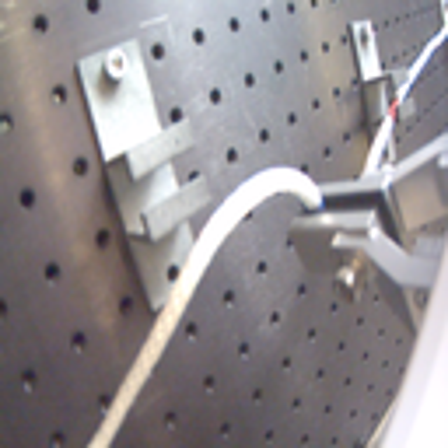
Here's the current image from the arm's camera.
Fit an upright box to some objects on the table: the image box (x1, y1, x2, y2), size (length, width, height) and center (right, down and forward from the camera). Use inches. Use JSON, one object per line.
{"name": "silver metal bracket", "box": [77, 42, 210, 312], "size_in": [3.3, 1.1, 1.1], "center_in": [-1.2, -0.6, 5.7]}

